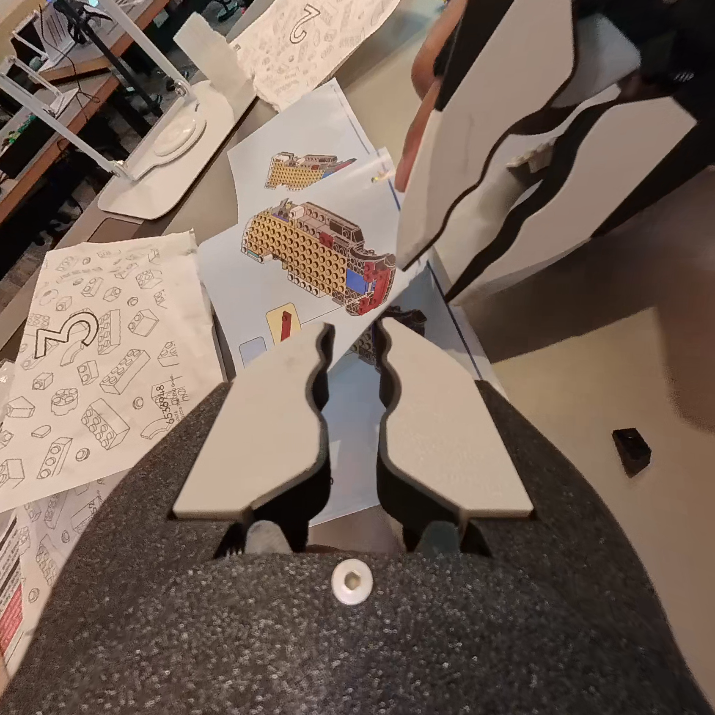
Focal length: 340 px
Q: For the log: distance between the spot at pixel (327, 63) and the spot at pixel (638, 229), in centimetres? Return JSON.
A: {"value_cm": 33.1}
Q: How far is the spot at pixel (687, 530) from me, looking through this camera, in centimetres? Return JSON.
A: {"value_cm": 12.5}
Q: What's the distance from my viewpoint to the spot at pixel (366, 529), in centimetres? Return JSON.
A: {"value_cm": 16.4}
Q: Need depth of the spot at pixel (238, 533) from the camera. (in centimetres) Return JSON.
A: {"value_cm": 6.3}
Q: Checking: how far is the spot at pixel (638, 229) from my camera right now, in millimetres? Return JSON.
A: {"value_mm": 172}
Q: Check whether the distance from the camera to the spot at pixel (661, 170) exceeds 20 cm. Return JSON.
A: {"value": false}
